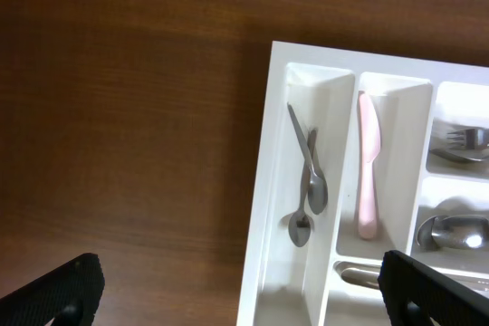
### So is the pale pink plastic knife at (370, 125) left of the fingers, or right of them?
right

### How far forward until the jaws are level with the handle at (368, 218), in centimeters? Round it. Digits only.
22

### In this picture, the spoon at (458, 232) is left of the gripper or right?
right

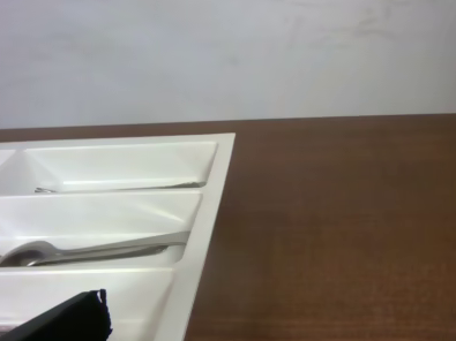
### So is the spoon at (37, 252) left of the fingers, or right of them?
left

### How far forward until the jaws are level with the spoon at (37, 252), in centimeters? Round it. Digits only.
22

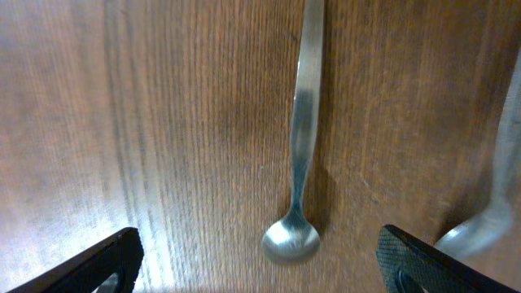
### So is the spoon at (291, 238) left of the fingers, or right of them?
right

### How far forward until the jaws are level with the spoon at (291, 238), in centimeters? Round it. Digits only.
3

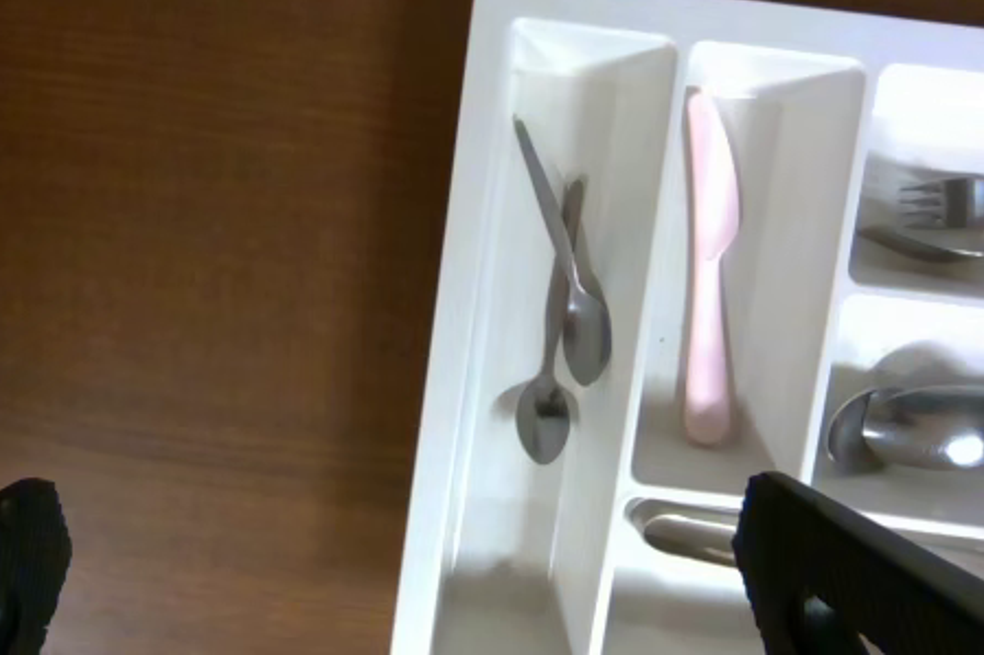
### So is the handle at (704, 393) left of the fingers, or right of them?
right

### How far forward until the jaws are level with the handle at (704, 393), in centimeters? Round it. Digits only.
22

